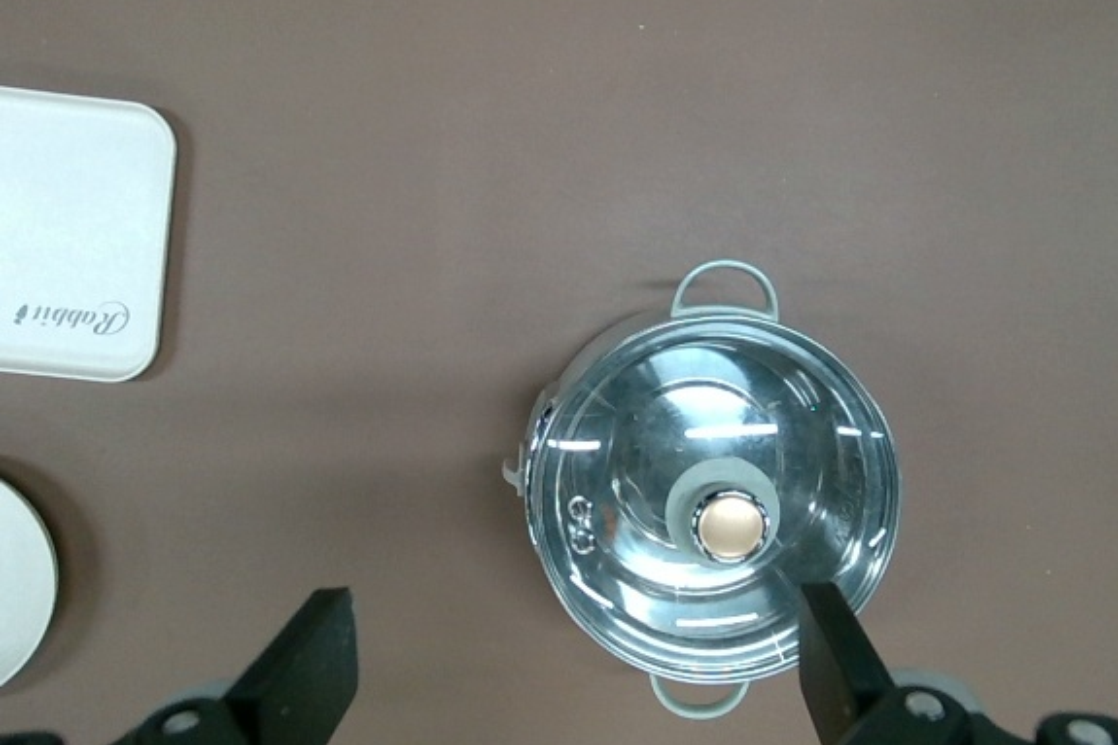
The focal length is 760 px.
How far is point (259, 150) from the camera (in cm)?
59.5
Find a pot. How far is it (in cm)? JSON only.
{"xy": [714, 514], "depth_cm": 43.8}
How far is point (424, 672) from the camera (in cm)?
61.1
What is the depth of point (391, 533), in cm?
60.8
